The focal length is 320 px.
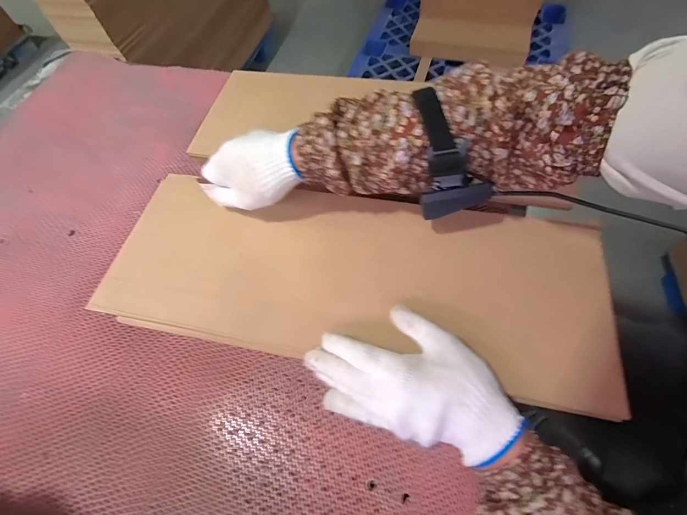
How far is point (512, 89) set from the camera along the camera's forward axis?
0.253 meters

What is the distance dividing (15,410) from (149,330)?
0.506 ft

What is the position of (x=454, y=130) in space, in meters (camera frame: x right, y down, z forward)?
(0.098, -0.112, 0.282)

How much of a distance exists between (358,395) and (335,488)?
8.6 cm

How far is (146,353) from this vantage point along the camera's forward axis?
0.364 meters

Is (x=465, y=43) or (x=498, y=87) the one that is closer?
(x=498, y=87)

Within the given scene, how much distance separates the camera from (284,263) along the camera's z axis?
0.387 m

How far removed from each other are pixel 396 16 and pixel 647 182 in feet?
5.907

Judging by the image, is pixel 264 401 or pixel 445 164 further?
pixel 264 401

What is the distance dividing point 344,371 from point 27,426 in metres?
0.344

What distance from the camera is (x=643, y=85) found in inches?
7.96

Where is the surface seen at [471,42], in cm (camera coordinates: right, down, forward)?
(56.4, -94.8, 140.1)

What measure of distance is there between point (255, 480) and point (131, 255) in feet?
0.946

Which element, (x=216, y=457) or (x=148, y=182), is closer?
(x=216, y=457)

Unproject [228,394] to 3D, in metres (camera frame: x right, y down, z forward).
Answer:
(-0.121, 0.145, 0.336)

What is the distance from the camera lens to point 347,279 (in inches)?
14.78

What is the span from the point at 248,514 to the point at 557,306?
1.178 ft

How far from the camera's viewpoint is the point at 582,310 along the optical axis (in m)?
0.323

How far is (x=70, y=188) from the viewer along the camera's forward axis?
48.9cm

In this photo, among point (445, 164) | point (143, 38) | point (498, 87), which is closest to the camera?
point (498, 87)

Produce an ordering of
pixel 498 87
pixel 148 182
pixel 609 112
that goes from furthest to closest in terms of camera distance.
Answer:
pixel 148 182 > pixel 498 87 > pixel 609 112

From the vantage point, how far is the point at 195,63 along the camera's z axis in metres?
1.308

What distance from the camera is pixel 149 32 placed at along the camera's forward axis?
1.028 m
